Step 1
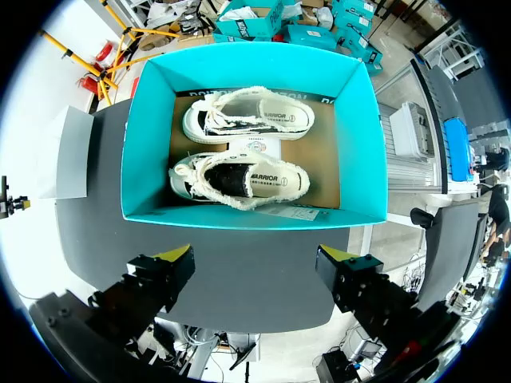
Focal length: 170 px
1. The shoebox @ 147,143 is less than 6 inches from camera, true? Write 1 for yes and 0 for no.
0
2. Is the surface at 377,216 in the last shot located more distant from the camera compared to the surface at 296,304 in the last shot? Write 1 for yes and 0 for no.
0
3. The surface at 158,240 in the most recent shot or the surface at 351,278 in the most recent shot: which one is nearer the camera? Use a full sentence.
Of the surface at 158,240 in the most recent shot and the surface at 351,278 in the most recent shot, the lower depth value goes to the surface at 351,278 in the most recent shot.
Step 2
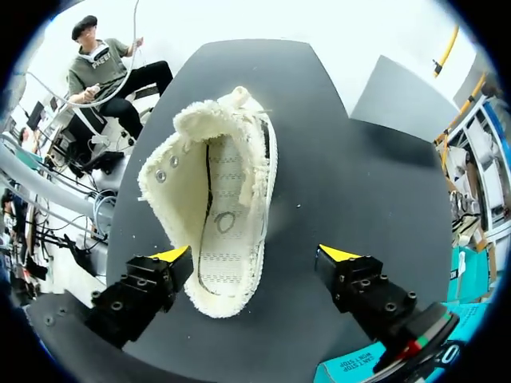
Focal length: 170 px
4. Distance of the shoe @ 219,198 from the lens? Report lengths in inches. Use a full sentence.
From where the picture was taken, the shoe @ 219,198 is about 7.6 inches away.
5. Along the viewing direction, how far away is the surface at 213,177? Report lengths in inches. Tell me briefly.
The depth of the surface at 213,177 is 8.0 inches.
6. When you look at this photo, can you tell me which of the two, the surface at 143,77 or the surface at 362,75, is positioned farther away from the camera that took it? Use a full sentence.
Of the surface at 143,77 and the surface at 362,75, the one sitting further away is the surface at 143,77.
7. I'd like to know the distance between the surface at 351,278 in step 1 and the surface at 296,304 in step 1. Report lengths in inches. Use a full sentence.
Going straight from the surface at 351,278 in step 1 to the surface at 296,304 in step 1 covers 15.3 inches.
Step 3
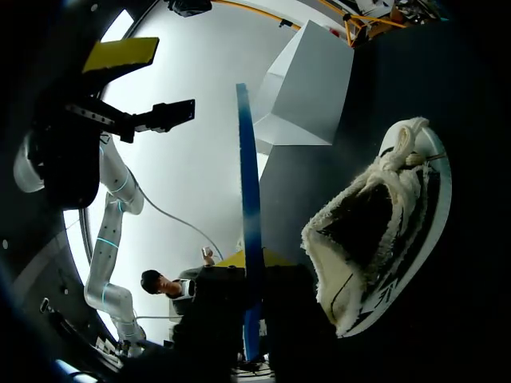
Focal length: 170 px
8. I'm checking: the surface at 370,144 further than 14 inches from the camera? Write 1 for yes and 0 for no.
0
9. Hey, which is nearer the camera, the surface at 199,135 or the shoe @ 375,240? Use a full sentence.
Of the surface at 199,135 and the shoe @ 375,240, nearest the camera position is the shoe @ 375,240.
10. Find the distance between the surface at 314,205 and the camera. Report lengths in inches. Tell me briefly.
The surface at 314,205 sits 12.2 inches from the camera.
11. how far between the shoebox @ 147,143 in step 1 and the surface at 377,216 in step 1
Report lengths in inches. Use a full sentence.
As the crow flies, the shoebox @ 147,143 in step 1 to the surface at 377,216 in step 1 is 16.5 inches.
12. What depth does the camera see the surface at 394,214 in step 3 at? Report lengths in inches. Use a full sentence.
The camera sees the surface at 394,214 in step 3 at a depth of 3.2 inches.
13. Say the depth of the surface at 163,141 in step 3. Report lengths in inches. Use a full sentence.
The surface at 163,141 in step 3 sits 52.7 inches from the camera.
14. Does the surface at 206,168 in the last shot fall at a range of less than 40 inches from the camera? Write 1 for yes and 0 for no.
0
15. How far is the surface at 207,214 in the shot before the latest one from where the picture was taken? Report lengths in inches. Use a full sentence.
Looking through the camera, the surface at 207,214 in the shot before the latest one is about 7.4 inches away.
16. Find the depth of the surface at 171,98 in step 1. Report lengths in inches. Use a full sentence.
Relative to the camera, the surface at 171,98 in step 1 sits at a depth of 12.4 inches.
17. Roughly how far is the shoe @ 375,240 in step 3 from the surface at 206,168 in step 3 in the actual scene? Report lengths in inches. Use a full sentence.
In the real scene, the shoe @ 375,240 in step 3 and the surface at 206,168 in step 3 are separated by 60.4 inches, point to point.
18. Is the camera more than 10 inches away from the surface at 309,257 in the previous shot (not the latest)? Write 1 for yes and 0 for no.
0
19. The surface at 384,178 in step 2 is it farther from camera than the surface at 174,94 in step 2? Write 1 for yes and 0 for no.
0
